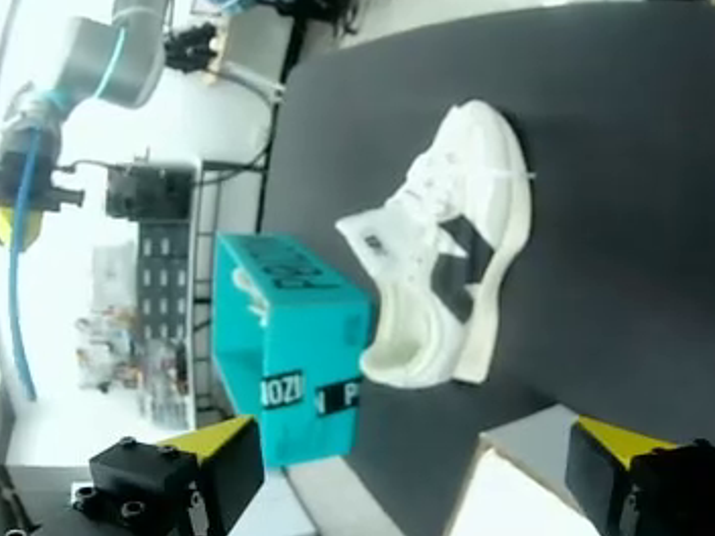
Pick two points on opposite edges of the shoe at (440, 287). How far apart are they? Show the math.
True span ≈ 22.0 cm
Endpoints: (430, 150), (447, 378)
Span in pixels = √((447 − 430)² + (378 − 150)²) = 229 px
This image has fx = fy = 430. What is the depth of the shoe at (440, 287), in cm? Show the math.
Distance from the camera = focal length × true span / span in pixels = 430 × 22.0 / 229 = 41.3 cm
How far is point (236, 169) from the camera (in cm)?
296.6
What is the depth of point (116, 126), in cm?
241.7
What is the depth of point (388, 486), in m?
0.582
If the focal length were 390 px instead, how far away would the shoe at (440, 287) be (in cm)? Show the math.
Distance from the camera = focal length × true span / span in pixels = 390 × 22.0 / 229 = 37.5 cm
